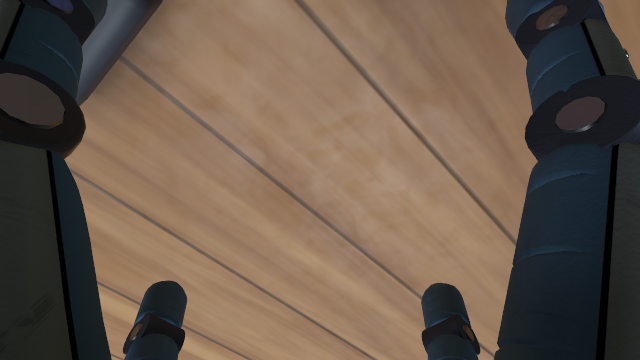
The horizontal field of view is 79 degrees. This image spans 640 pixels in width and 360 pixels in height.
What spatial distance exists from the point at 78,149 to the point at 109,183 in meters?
0.038

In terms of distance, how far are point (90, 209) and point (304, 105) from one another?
0.227 m

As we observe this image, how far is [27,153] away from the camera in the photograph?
0.176ft

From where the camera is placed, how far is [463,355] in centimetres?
13.7

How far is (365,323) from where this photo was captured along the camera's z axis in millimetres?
472

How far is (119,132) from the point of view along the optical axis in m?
0.314

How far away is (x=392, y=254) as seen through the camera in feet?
1.318

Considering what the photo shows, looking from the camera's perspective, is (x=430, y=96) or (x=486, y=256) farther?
(x=486, y=256)

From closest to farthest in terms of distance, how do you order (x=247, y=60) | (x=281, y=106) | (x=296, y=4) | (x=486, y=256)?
(x=296, y=4) → (x=247, y=60) → (x=281, y=106) → (x=486, y=256)

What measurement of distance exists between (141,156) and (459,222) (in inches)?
11.69

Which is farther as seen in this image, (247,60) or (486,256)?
(486,256)

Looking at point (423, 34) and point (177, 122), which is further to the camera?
point (177, 122)

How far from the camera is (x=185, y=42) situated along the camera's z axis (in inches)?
10.74

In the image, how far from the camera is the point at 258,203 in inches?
14.15

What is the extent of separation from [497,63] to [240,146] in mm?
208

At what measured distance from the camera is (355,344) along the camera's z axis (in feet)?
1.637

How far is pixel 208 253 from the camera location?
0.397m

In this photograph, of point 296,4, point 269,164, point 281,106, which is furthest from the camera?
point 269,164

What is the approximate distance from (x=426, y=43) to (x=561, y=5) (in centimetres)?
20.2

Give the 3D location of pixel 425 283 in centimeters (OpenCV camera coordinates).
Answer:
(11.7, 11.5, 43.0)

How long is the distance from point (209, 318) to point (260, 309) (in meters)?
0.064

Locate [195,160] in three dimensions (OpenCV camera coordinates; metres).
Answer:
(-0.106, -0.017, 0.331)

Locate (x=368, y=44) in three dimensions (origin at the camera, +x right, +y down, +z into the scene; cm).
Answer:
(3.4, -9.6, 27.5)
